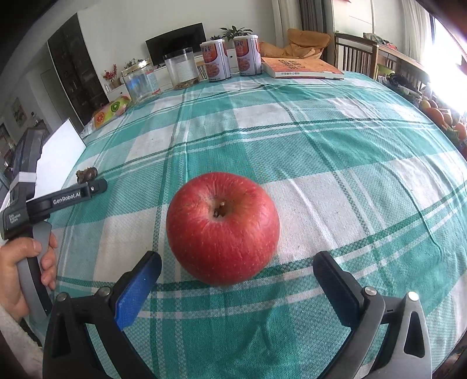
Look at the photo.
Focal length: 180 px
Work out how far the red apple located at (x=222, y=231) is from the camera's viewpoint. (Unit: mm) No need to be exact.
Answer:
80
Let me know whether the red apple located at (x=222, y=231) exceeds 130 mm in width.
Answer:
No.
